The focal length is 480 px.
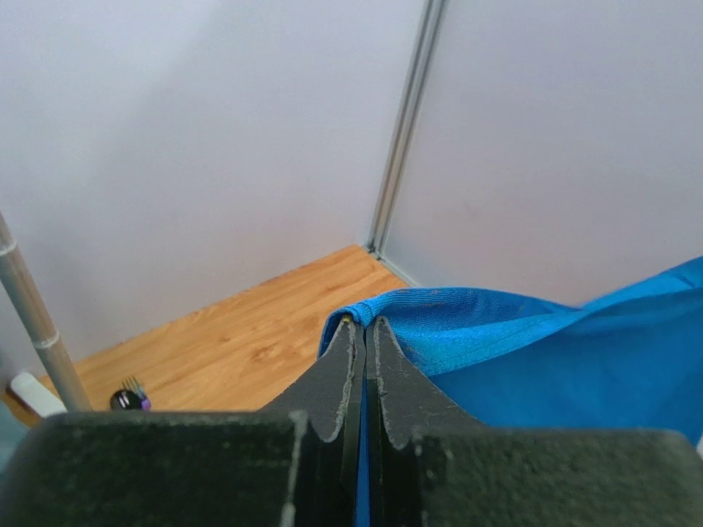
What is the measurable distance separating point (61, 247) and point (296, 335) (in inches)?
15.61

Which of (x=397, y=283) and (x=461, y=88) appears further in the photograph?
(x=397, y=283)

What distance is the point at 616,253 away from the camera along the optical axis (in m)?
0.75

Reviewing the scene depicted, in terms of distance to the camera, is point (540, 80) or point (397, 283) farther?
point (397, 283)

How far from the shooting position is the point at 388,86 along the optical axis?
34.79 inches

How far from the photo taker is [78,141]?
0.57 metres

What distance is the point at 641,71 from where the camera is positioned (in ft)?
2.10

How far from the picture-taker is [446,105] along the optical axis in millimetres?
893

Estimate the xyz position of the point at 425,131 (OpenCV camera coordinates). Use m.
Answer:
(0.149, -0.264, 0.948)

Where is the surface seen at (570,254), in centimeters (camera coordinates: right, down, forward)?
(37.9, -1.6, 80.8)

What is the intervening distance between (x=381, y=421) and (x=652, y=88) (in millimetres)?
747

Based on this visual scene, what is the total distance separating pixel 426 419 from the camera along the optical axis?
0.07m

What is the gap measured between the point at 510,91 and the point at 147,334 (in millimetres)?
738

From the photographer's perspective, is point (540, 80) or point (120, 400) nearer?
point (120, 400)

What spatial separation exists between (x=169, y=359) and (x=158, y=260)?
0.17m

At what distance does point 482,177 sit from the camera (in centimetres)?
88.8

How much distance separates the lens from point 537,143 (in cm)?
78.7

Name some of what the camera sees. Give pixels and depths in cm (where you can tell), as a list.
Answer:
- cloth [597, 352]
- utensils [128, 398]: 70.1 cm
